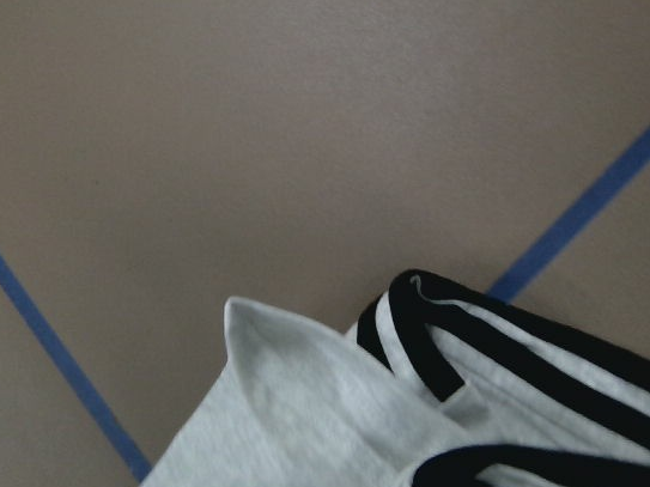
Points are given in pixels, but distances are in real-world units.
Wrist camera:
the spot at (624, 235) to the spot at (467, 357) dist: 3.1 inches
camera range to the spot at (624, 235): 8.5 inches
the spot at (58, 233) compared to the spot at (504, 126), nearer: the spot at (504, 126)
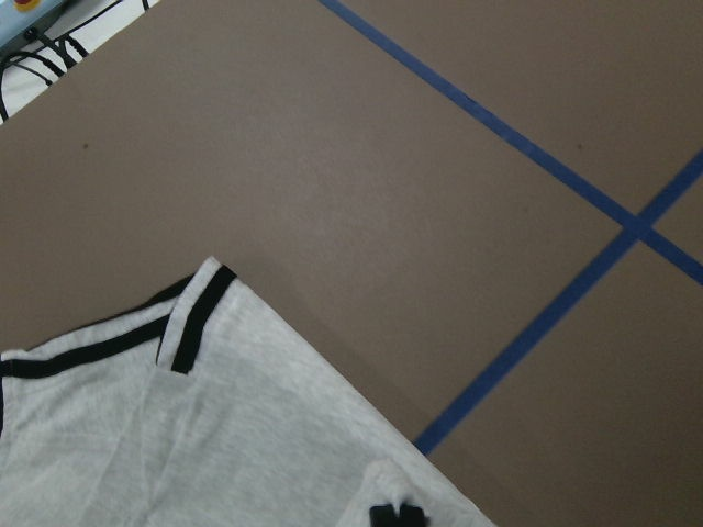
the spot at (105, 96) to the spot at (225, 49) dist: 4.1 inches
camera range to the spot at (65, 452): 11.7 inches
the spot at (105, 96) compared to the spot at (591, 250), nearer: the spot at (591, 250)
